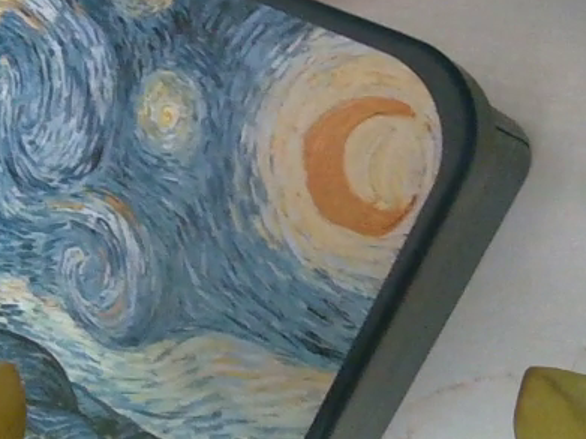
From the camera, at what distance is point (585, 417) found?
0.079m

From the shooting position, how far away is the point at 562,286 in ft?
0.465

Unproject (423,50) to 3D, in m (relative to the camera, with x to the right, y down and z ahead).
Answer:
(0.018, -0.024, 0.082)

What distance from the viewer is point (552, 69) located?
14.0 cm

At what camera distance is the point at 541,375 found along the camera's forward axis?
0.091 metres

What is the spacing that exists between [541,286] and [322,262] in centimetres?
7.8

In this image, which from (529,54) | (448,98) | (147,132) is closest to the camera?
(448,98)

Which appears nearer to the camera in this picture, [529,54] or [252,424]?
[252,424]

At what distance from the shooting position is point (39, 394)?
0.120 meters

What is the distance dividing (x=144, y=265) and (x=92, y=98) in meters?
0.034

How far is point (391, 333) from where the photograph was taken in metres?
0.091

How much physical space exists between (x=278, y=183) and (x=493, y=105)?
7.9 cm

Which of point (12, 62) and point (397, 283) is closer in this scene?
point (397, 283)

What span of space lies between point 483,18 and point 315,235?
8.9cm

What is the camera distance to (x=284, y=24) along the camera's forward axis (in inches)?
3.54

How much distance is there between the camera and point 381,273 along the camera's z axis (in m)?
0.086

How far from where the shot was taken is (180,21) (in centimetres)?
9.9

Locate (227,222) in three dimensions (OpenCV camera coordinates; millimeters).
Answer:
(-11, 0, 97)

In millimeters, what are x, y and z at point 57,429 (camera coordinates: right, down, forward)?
(-47, 42, 118)

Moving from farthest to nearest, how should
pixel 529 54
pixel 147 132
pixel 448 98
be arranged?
pixel 529 54, pixel 147 132, pixel 448 98

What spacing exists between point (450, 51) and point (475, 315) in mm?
67

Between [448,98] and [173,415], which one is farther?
[173,415]
